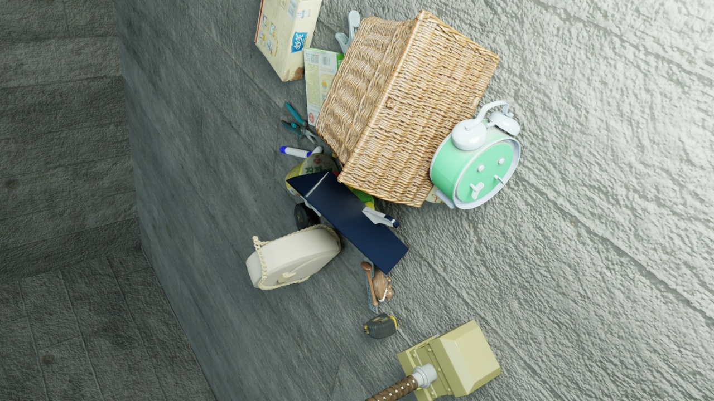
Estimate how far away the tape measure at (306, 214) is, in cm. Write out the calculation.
Edges: (302, 202), (309, 227)
True size parallel to the image plane ≈ 6.5 cm
Size in the image = √((309 − 302)² + (227 − 202)²) = 26 px
Focal length ≈ 510 px
Distance from the camera = focal length × true size / size in the image = 510 × 6.5 / 26 = 127.5 cm
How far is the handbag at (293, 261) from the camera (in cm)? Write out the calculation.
Edges: (245, 264), (340, 247)
True size parallel to the image plane ≈ 23.2 cm
Size in the image = √((340 − 245)² + (264 − 247)²) = 97 px
Distance from the camera = focal length × true size / size in the image = 510 × 23.2 / 97 = 122.0 cm
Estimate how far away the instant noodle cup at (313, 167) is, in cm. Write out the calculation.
Edges: (287, 187), (331, 158)
True size parallel to the image plane ≈ 12.2 cm
Size in the image = √((331 − 287)² + (187 − 158)²) = 53 px
Distance from the camera = focal length × true size / size in the image = 510 × 12.2 / 53 = 117.4 cm
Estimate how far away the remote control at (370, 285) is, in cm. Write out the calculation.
Edges: (366, 261), (375, 313)
True size parallel to the image plane ≈ 11.9 cm
Size in the image = √((375 − 366)² + (313 − 261)²) = 53 px
Distance from the camera = focal length × true size / size in the image = 510 × 11.9 / 53 = 114.5 cm
